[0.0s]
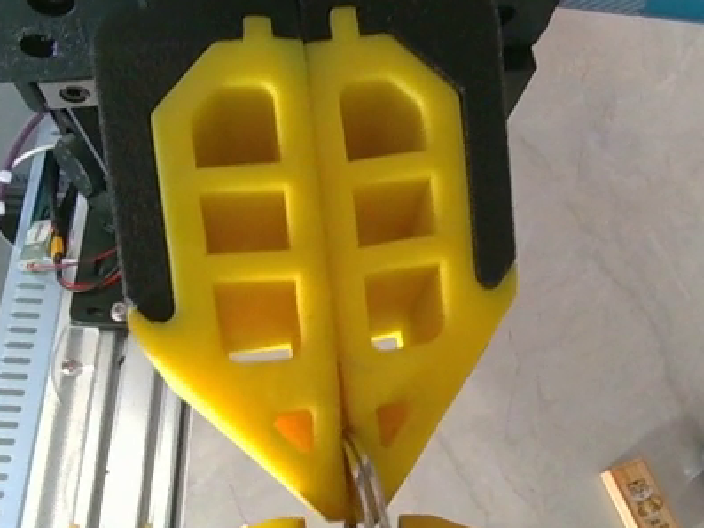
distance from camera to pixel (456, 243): 90 mm
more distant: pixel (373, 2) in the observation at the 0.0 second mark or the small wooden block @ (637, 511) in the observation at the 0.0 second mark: the small wooden block @ (637, 511) in the observation at the 0.0 second mark
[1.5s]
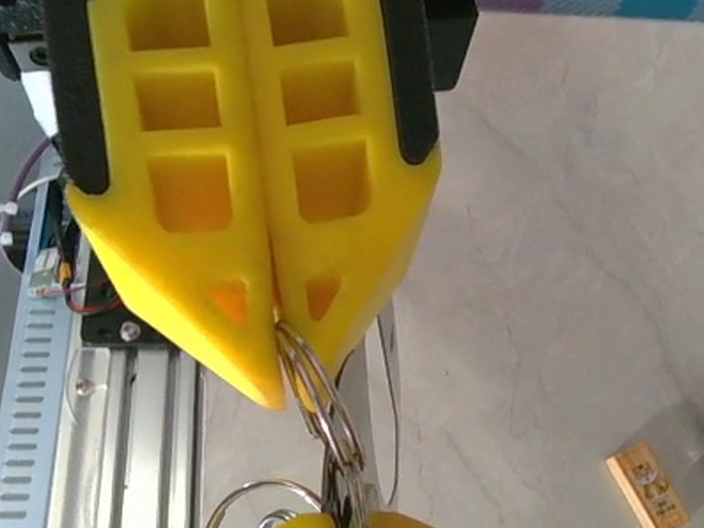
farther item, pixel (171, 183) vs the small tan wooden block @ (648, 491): the small tan wooden block @ (648, 491)
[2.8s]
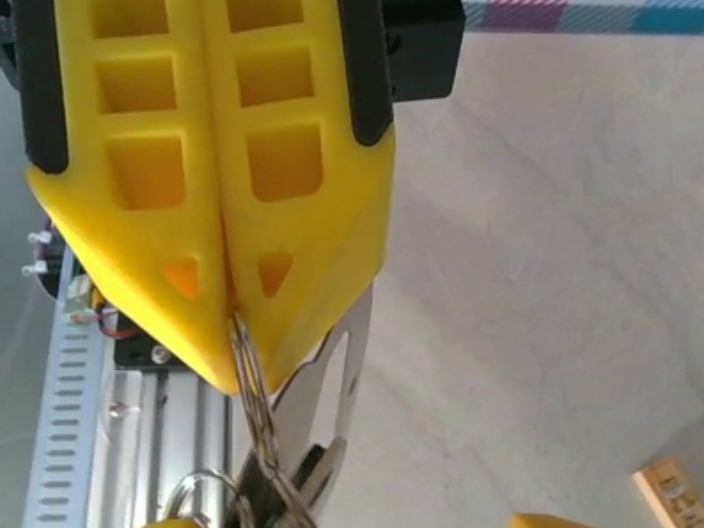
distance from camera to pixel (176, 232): 91 mm
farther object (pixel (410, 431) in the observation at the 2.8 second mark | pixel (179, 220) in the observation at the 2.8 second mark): pixel (410, 431) in the observation at the 2.8 second mark
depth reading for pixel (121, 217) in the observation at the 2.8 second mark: 91 mm
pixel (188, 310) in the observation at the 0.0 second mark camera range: 84 mm
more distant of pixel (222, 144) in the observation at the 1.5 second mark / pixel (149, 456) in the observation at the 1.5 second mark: pixel (149, 456) in the observation at the 1.5 second mark
